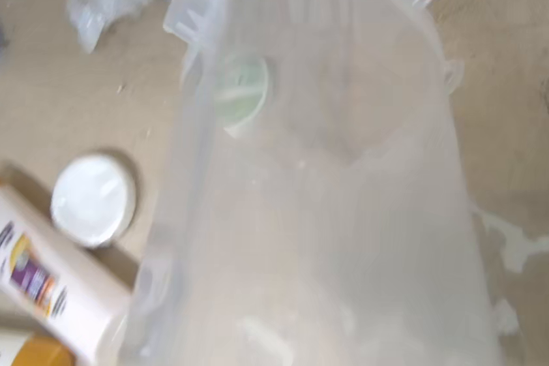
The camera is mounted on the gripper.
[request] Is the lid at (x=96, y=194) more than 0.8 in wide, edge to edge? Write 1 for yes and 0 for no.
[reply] 1
